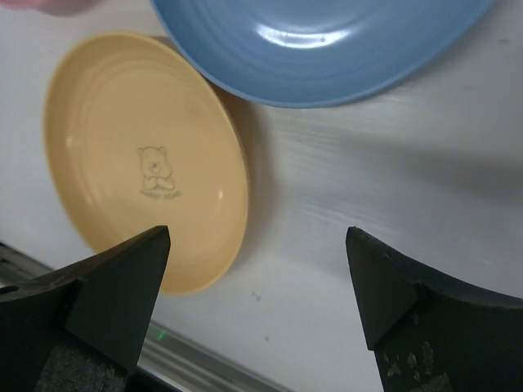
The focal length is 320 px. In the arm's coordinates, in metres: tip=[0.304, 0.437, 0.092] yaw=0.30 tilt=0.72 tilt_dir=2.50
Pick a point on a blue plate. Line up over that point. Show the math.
Blue plate: pixel (319, 41)
Where the gripper would land: (311, 192)
Offset right in the image ≈ 0.003 m
Offset up in the image ≈ 0.090 m
Image right, in the arm's axes = (cos(yaw), sin(yaw)) = (cos(0.30), sin(0.30)) = (0.955, 0.296)
Image up, in the arm's axes = (-sin(yaw), cos(yaw)) = (-0.296, 0.955)
Move = offset right × image right + offset up × image up = 0.003 × (0.955, 0.296) + 0.090 × (-0.296, 0.955) = (-0.024, 0.087) m
Target = tip + move = (0.304, 0.437) + (-0.024, 0.087) = (0.280, 0.524) m
Distance to move = √((-0.024)² + 0.087²) = 0.090 m
Lined up already (within 0.02 m)? 0.090 ≥ 0.02, so no
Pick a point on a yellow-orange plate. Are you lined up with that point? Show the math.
Yellow-orange plate: pixel (139, 163)
Where the gripper would land: (311, 192)
Offset right in the image ≈ -0.150 m
Offset up in the image ≈ 0.006 m
Image right, in the arm's axes = (cos(yaw), sin(yaw)) = (cos(0.30), sin(0.30)) = (0.955, 0.296)
Image up, in the arm's axes = (-sin(yaw), cos(yaw)) = (-0.296, 0.955)
Move = offset right × image right + offset up × image up = -0.150 × (0.955, 0.296) + 0.006 × (-0.296, 0.955) = (-0.145, -0.039) m
Target = tip + move = (0.304, 0.437) + (-0.145, -0.039) = (0.159, 0.398) m
Distance to move = √((-0.145)² + (-0.039)²) = 0.150 m
Lined up (within 0.02 m)? 0.150 ≥ 0.02, so no
